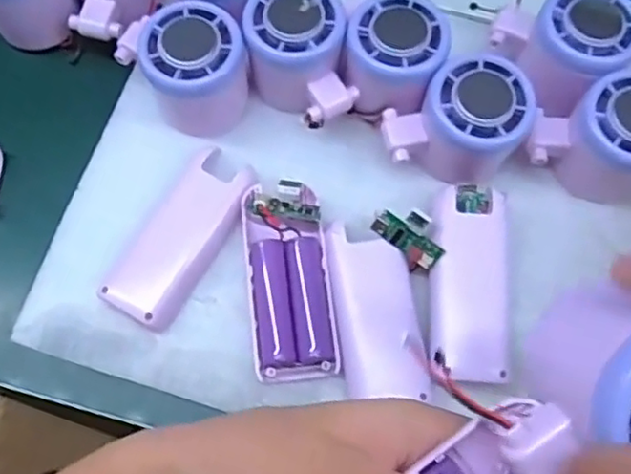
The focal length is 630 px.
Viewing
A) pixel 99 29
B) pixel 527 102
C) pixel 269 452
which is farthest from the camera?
pixel 99 29

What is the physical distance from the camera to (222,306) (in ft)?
1.14

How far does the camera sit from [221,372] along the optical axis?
0.34 metres

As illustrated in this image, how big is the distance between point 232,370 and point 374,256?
0.10m

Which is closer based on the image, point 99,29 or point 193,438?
point 193,438

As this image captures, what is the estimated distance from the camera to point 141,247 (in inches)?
13.65

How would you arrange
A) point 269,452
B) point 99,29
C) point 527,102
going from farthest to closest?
point 99,29 → point 527,102 → point 269,452

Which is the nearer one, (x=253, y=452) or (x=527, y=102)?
(x=253, y=452)

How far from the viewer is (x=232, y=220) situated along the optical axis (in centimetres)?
35.1

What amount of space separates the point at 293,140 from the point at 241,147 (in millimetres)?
33

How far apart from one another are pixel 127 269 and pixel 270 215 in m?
0.08

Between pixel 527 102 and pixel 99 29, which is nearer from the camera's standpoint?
pixel 527 102

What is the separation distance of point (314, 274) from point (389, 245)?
4.3cm

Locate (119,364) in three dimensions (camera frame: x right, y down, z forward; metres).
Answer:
(-0.104, 0.068, 0.335)

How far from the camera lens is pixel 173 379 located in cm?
33.6

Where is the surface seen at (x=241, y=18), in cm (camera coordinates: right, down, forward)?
(-4.0, -11.8, 33.9)

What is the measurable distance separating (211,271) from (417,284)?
115 mm

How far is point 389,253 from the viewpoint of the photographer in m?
0.34

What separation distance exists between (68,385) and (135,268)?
0.07 meters

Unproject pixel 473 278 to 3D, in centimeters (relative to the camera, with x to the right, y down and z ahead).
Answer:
(8.3, 2.2, 33.0)

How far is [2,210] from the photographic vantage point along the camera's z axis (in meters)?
0.37

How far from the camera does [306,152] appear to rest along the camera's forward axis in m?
0.38

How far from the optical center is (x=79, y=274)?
34.7cm
